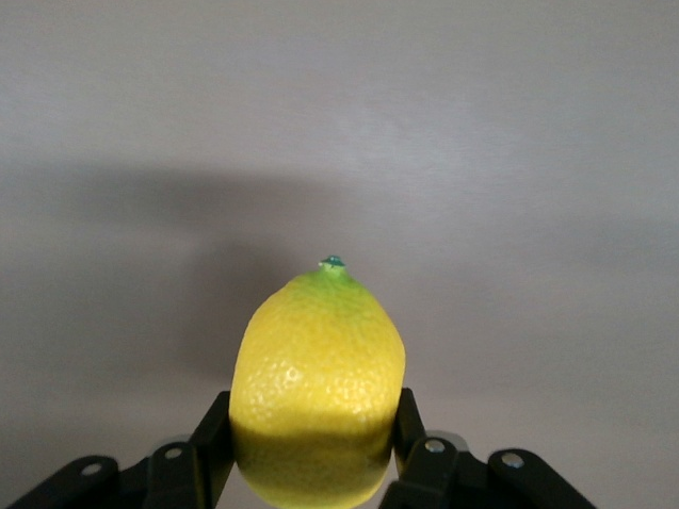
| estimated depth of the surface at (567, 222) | 9.9 in. |
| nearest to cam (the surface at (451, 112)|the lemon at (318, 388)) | The lemon at (318, 388). |
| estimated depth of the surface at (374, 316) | 5.4 in. |
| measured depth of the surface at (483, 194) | 9.7 in. |
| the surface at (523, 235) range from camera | 9.9 in. |
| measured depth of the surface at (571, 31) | 9.1 in. |
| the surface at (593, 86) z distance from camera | 9.3 in. |
